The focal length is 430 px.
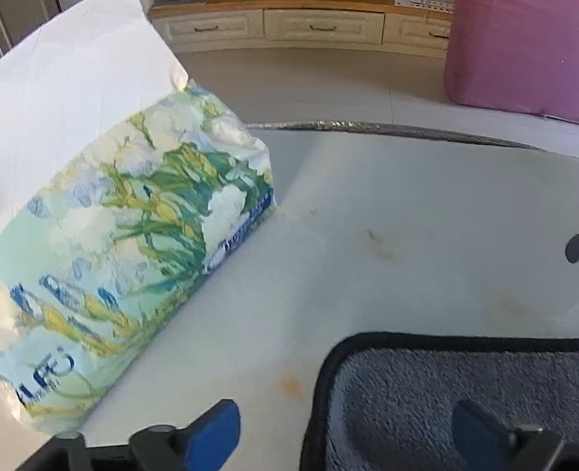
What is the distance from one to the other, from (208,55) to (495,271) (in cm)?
180.5

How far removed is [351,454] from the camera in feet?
0.51

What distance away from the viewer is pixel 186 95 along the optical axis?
19.7 cm

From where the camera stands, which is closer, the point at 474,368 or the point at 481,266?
the point at 474,368

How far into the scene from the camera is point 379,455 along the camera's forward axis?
15.5cm

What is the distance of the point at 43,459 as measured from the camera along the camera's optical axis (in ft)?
0.25

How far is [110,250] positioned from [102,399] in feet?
0.27

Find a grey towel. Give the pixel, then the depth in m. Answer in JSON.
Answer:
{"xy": [548, 394], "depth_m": 0.168}

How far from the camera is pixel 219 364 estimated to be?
19.9 centimetres

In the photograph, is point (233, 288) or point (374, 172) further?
point (374, 172)

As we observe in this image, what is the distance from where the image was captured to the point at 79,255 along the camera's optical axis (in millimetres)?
158

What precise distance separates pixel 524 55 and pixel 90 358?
5.313ft

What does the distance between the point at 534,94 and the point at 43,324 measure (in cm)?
172.6

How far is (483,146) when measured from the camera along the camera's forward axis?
0.28 metres

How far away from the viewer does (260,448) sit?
0.17 meters

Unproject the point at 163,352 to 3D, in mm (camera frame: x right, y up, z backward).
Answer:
(-65, -57, -204)

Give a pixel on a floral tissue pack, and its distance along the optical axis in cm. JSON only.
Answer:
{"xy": [118, 257], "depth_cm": 16.6}

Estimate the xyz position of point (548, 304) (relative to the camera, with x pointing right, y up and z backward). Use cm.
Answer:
(14.5, -3.5, -20.6)
